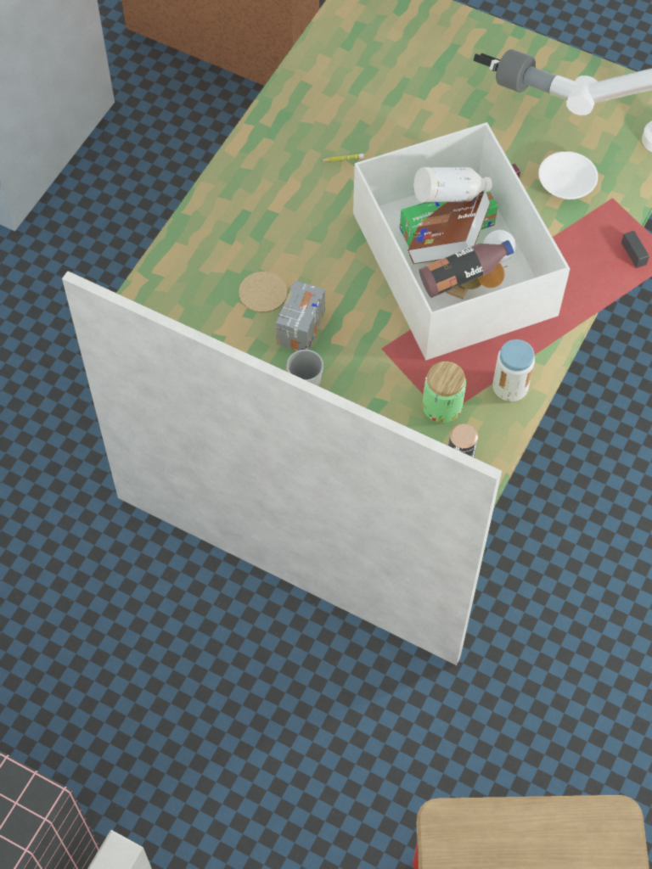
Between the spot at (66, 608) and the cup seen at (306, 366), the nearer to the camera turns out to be the cup seen at (306, 366).
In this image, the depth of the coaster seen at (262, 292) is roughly 10.7 feet.
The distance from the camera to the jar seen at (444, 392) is 9.9 feet.
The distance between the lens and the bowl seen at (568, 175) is 11.2 feet.
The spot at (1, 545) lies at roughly 12.5 feet from the camera.
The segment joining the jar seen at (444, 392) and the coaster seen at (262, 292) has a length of 1.6 feet.
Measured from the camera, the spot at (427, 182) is 10.4 feet away.
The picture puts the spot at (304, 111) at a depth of 11.5 feet.
